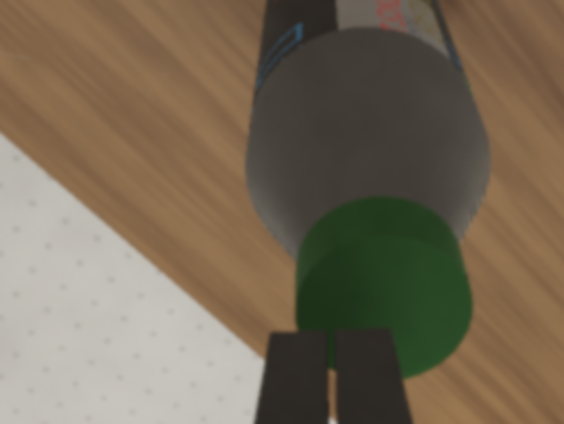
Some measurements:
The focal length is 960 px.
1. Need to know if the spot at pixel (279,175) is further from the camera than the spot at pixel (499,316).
nope
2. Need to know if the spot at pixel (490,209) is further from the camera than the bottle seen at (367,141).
yep
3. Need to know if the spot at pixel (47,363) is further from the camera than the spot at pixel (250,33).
yep
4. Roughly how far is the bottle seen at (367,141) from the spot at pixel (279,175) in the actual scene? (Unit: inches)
0.8 inches
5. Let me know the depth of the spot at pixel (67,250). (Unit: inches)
14.1 inches
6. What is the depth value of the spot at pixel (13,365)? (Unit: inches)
15.2 inches
